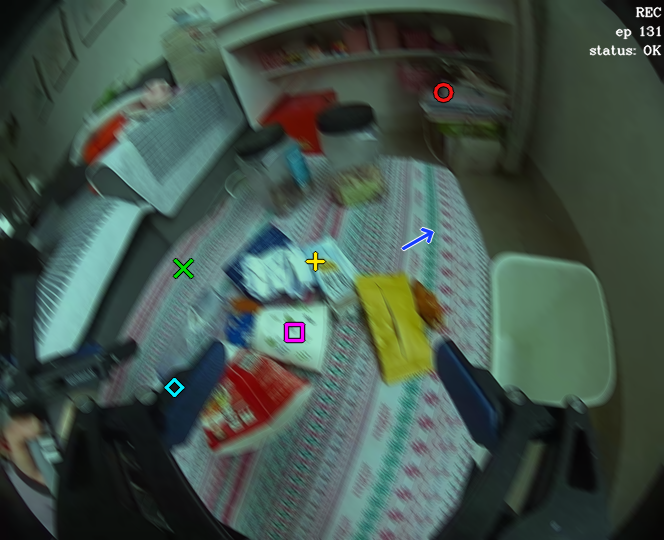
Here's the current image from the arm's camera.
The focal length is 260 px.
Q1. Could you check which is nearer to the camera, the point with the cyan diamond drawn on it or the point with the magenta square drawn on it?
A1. The point with the cyan diamond drawn on it.

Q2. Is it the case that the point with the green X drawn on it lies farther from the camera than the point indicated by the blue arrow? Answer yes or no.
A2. Yes.

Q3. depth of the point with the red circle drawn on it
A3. 65.6 cm.

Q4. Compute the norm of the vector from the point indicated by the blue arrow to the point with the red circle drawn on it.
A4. 65.9 cm.

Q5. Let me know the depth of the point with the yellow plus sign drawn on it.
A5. 35.4 cm.

